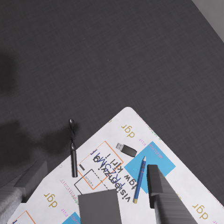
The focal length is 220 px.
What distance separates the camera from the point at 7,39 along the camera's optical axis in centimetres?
54.9

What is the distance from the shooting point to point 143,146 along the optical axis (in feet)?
1.500

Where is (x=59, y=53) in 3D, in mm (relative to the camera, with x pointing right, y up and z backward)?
(-124, 139, -527)

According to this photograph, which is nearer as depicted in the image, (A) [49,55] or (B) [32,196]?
(B) [32,196]

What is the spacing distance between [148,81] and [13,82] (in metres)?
0.312

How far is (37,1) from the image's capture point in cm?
56.5

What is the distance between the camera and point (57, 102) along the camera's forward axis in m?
0.500

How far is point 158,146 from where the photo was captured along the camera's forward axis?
0.454 m

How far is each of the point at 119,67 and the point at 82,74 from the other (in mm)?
86

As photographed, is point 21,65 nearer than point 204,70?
No

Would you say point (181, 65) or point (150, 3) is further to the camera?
point (150, 3)

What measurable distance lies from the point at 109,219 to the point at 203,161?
21.9 centimetres

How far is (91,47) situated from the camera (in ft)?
1.710

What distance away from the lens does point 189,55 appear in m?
0.492

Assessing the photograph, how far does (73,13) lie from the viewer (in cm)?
54.7

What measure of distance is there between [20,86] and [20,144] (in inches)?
5.28

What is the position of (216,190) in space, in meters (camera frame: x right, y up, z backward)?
(0.207, -0.155, -0.424)

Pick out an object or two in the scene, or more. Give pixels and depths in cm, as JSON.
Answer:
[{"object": "USB stick", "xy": [127, 150], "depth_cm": 45.0}, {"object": "tile", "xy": [100, 208], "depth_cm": 43.3}, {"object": "pen", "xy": [139, 181], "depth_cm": 43.6}]
